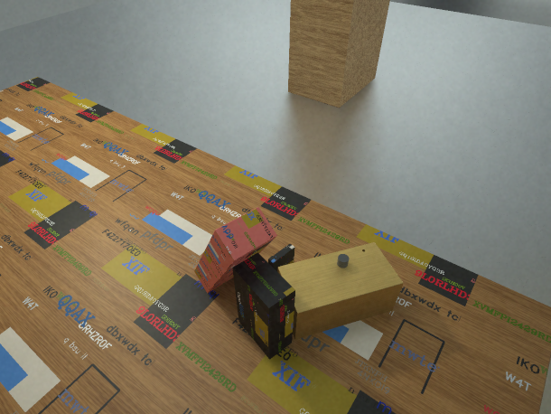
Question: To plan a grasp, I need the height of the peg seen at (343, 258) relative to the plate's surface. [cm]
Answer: 1.4

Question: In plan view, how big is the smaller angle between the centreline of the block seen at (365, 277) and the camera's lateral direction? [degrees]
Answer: 18

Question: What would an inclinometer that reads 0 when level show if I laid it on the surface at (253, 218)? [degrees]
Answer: 29

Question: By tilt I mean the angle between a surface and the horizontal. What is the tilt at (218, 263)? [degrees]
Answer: 90

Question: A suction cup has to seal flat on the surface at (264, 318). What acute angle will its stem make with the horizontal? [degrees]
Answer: 0

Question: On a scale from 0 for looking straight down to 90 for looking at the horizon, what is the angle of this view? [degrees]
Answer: 47

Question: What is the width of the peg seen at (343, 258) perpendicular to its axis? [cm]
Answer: 1.7

